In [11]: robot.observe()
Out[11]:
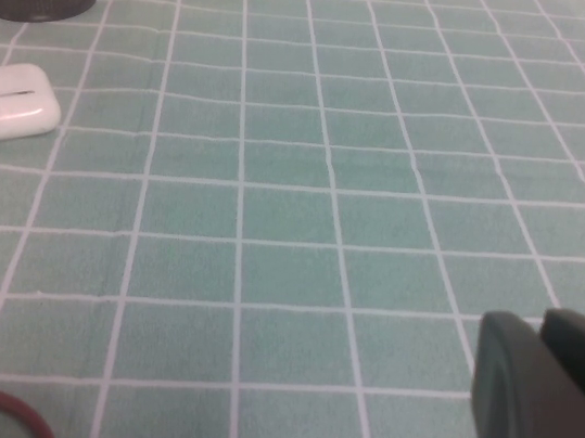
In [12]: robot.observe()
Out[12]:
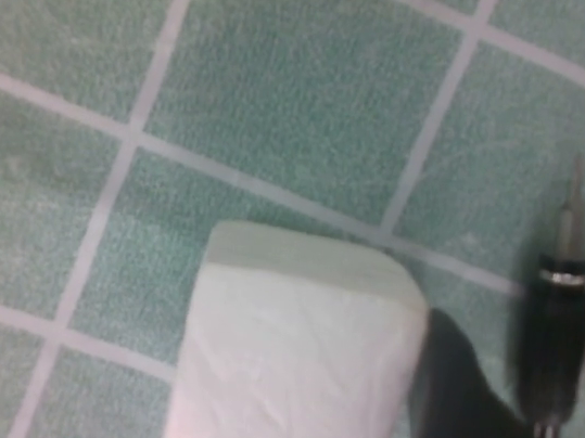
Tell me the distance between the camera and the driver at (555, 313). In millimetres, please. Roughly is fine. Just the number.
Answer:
150
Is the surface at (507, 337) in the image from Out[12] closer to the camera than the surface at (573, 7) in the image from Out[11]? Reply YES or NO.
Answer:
YES
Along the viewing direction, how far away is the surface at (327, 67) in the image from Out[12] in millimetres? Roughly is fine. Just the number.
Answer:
149
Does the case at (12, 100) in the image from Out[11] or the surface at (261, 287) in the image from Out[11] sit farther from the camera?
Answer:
case at (12, 100) in the image from Out[11]
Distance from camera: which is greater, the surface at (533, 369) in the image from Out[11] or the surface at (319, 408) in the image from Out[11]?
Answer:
surface at (319, 408) in the image from Out[11]
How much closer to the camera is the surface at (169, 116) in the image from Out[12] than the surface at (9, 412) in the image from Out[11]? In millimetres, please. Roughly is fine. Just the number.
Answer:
109
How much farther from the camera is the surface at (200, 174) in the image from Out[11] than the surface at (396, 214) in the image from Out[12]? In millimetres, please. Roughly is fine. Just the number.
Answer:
244
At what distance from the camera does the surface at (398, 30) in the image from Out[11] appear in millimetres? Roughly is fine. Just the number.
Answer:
588
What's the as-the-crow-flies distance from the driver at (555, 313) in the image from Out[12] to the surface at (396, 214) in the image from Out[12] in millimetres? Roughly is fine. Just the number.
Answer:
42
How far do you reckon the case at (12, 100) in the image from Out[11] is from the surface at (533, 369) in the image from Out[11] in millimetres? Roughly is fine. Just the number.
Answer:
369
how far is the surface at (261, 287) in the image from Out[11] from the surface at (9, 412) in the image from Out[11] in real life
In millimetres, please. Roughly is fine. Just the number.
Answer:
126
